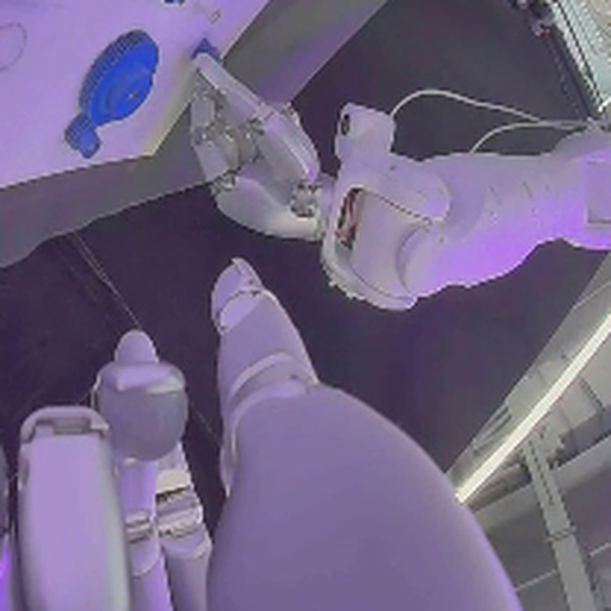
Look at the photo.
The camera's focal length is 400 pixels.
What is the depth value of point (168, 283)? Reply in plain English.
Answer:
The camera depth at point (168, 283) is 89.1cm.
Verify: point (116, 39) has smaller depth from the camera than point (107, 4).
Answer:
No.
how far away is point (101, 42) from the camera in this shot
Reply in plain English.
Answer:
From the lens, point (101, 42) is about 21.2cm away.
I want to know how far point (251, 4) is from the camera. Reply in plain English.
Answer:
Point (251, 4) lies at roughly 33.5cm from the camera.
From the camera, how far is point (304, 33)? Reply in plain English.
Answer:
The camera's distance to point (304, 33) comes out to 51.5cm.
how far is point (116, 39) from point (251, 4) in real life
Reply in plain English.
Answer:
Going straight from point (251, 4) to point (116, 39) covers 15.5cm.
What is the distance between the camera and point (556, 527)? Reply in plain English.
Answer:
The camera depth at point (556, 527) is 216.5cm.
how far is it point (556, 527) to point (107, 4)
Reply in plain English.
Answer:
Measured in 3D, the distance from point (556, 527) to point (107, 4) is 293.3cm.
